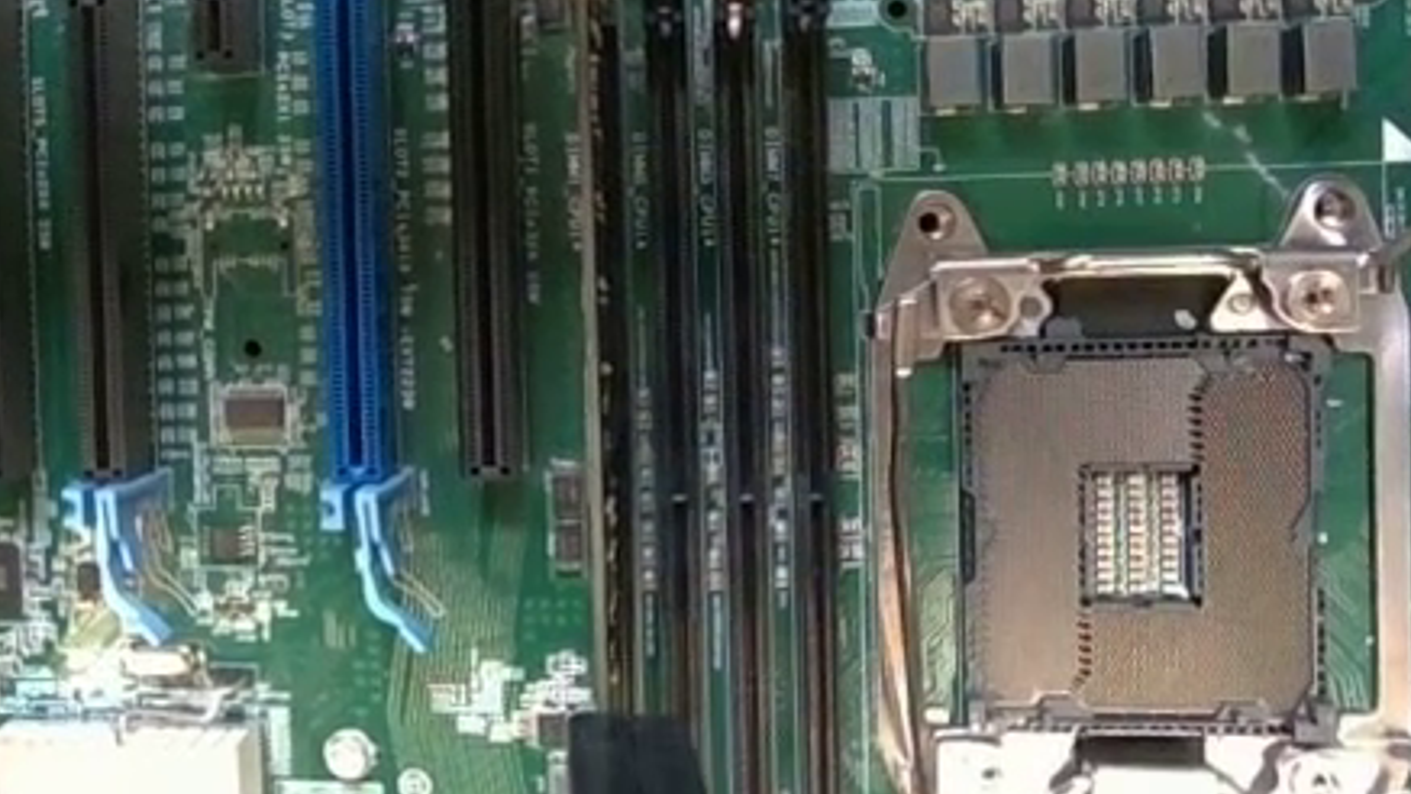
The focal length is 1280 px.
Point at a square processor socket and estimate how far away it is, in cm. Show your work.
Location: (1144, 469)
Opposite edges: (1141, 340), (1141, 727)
Size in pixels = 727 - 340 = 387 px
Actual size ~ 5.8 cm
Depth = focal length * actual size / size in pixels = 1280 * 5.8 / 387 = 19.2 cm
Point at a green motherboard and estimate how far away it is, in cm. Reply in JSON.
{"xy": [728, 514], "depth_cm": 19.4}
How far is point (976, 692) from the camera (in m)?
0.190
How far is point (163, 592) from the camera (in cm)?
20.9
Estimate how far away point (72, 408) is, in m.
0.209
